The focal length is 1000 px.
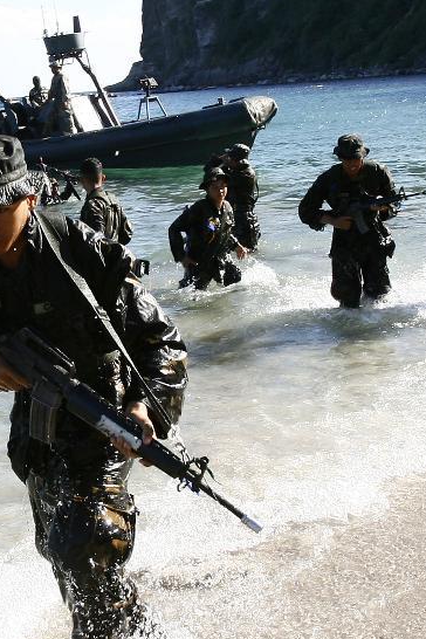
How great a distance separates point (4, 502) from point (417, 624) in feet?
8.34

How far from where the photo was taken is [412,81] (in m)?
63.4

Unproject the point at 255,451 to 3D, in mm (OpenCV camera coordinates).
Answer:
(235, 725, 5618)

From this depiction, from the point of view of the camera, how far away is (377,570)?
4005 millimetres

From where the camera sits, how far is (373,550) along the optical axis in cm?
417

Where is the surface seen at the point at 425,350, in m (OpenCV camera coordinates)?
(1.51, 0.22, 7.20)

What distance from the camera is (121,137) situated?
846 inches

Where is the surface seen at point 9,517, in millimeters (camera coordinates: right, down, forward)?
(-1032, 1005, 5163)

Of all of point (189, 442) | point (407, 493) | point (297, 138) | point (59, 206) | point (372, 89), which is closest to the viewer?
point (407, 493)

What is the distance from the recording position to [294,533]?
443 centimetres

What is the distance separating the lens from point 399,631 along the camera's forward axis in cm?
358

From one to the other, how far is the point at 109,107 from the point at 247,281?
13.3m

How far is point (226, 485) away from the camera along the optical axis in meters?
5.17

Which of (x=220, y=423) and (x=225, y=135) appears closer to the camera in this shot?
(x=220, y=423)

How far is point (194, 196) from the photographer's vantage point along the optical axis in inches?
732

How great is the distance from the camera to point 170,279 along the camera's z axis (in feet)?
37.3

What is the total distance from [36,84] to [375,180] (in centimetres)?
1627

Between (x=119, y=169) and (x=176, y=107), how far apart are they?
45613mm

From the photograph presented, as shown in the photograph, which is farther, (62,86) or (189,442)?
(62,86)

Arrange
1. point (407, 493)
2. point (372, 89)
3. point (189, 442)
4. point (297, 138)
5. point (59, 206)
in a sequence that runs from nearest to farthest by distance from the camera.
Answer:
point (407, 493) < point (189, 442) < point (59, 206) < point (297, 138) < point (372, 89)

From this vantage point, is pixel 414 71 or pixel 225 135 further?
pixel 414 71

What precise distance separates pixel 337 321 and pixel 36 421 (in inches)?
218

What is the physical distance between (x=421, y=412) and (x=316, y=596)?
7.35ft
